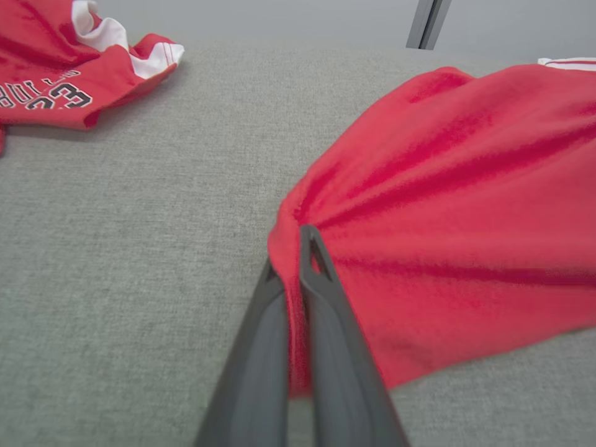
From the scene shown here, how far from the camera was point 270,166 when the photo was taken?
179 millimetres

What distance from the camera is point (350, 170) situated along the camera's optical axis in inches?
6.16

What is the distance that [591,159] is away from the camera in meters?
0.17

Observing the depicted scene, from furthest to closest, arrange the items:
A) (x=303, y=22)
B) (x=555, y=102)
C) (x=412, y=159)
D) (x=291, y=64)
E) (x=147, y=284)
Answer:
(x=303, y=22) → (x=291, y=64) → (x=555, y=102) → (x=412, y=159) → (x=147, y=284)

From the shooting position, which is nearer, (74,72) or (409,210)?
(409,210)

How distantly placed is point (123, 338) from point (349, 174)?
4.82 inches

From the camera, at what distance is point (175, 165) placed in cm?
17.6

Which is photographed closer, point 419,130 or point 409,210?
point 409,210

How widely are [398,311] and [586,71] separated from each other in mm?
348

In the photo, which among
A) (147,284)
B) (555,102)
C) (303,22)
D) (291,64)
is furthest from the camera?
(303,22)

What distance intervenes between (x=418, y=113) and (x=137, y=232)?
17.4 cm

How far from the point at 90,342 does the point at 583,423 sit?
18.7 cm

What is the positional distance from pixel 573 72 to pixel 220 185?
0.35m

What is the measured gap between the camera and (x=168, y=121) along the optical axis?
0.20 metres

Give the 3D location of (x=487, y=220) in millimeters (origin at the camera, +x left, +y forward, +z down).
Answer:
(-94, 147, -2)

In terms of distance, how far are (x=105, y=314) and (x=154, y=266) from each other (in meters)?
0.03

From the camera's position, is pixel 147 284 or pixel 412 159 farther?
pixel 412 159

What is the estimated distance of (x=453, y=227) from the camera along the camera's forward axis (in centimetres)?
14.4

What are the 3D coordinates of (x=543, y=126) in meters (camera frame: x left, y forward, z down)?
(-0.160, 0.187, -0.063)

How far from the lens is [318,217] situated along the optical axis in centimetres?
13.8

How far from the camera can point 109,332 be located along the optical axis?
0.387 feet

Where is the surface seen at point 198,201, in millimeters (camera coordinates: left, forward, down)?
(52, 160, -12)

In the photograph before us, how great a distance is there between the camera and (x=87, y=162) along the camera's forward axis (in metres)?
0.17
